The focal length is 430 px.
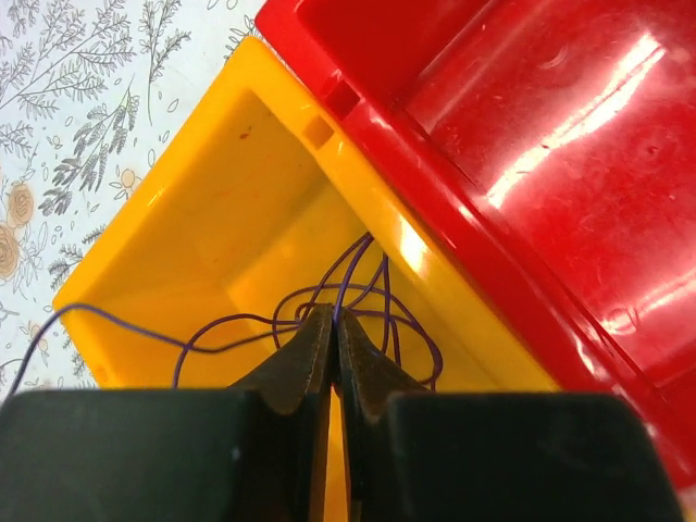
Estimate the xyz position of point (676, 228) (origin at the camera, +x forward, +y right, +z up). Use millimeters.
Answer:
(137, 110, 12)

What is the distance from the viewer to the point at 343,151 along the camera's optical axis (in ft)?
0.336

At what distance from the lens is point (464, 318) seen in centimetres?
9.4

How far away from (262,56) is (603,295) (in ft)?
0.441

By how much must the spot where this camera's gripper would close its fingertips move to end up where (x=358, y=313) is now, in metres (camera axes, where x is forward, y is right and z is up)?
(0.034, 0.009, -0.003)

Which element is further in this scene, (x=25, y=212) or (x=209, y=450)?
(x=25, y=212)

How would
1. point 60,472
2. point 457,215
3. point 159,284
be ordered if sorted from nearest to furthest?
point 60,472 → point 457,215 → point 159,284

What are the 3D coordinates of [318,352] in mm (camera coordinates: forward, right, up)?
(99, -5, -20)

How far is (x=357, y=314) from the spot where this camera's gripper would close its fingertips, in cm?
3.6

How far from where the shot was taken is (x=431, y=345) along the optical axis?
173 mm

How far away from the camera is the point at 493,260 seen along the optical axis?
0.091m

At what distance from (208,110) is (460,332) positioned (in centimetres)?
9.0

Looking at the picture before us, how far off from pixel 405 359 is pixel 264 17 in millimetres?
134

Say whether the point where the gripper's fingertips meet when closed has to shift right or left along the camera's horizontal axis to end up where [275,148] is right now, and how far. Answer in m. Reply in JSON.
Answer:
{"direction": "left", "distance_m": 0.020}

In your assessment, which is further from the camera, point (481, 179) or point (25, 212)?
point (25, 212)

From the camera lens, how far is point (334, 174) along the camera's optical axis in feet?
0.341

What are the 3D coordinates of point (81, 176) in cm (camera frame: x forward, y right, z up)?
(25.7, -15.7, 5.4)

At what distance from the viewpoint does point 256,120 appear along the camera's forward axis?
12.5cm

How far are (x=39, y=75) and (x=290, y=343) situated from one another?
275 millimetres

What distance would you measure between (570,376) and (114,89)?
0.860 feet

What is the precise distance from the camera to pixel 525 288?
89 mm

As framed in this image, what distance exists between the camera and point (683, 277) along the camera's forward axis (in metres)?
0.138

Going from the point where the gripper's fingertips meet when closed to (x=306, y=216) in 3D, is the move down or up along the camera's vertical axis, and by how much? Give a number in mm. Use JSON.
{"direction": "up", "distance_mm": 40}

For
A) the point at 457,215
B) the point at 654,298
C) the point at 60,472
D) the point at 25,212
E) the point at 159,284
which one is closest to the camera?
the point at 60,472

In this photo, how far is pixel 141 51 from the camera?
229 millimetres

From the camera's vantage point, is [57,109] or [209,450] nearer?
[209,450]

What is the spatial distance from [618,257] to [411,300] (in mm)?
75
